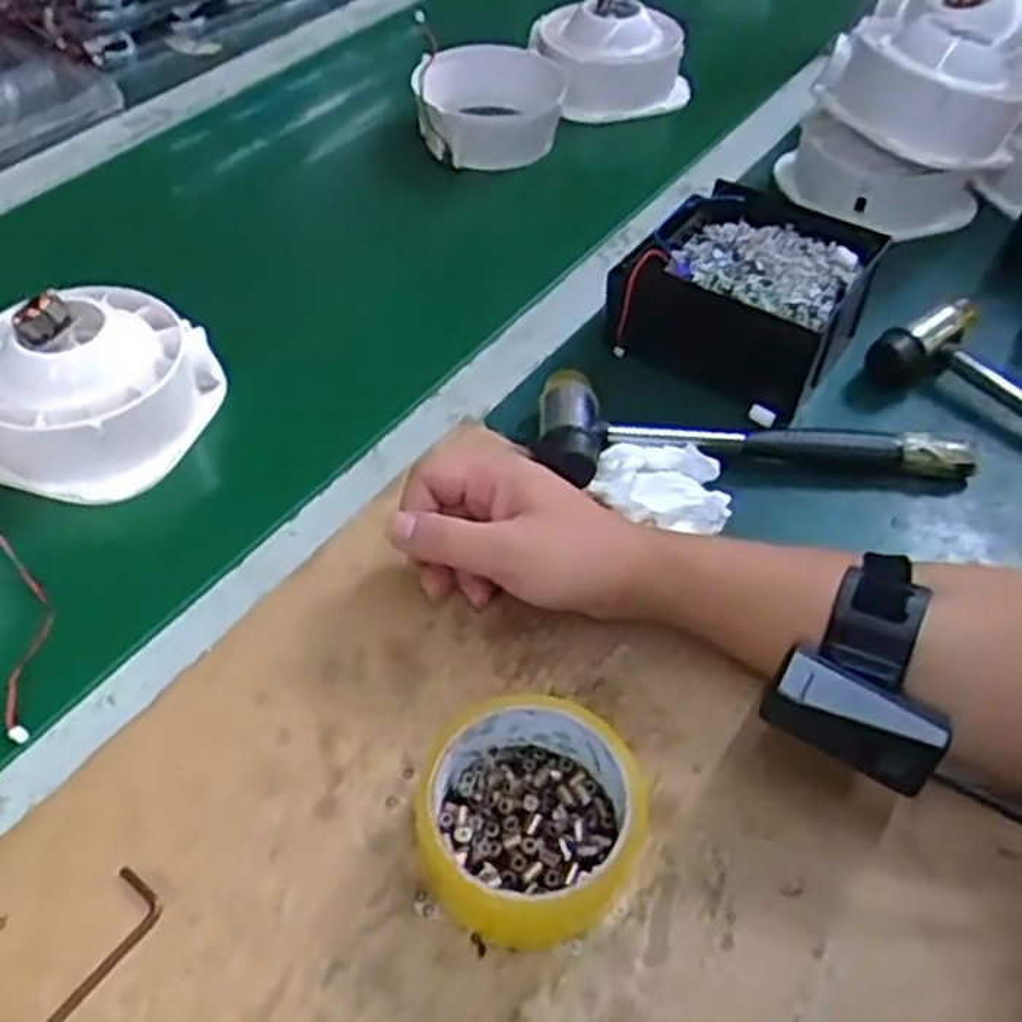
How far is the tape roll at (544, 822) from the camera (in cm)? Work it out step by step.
Edge pixels: (530, 695), (530, 950)
Actual span ≈ 10.6 cm
Span in pixels = 950 − 695 = 255 px
Focal length ≈ 940 px
Depth = focal length × actual span / span in pixels = 940 × 10.6 / 255 = 39.1 cm
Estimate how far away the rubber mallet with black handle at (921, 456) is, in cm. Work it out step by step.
Edge pixels: (538, 397), (971, 475)
Actual span ≈ 25.7 cm
Span in pixels = √((971 − 538)² + (475 − 397)²) = 440 px
Depth = focal length × actual span / span in pixels = 940 × 25.7 / 440 = 54.9 cm
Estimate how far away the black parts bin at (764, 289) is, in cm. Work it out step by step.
Edge pixels: (637, 246), (848, 344)
Actual span ≈ 15.0 cm
Span in pixels = √((848 − 637)² + (344 − 246)²) = 233 px
Depth = focal length × actual span / span in pixels = 940 × 15.0 / 233 = 60.5 cm
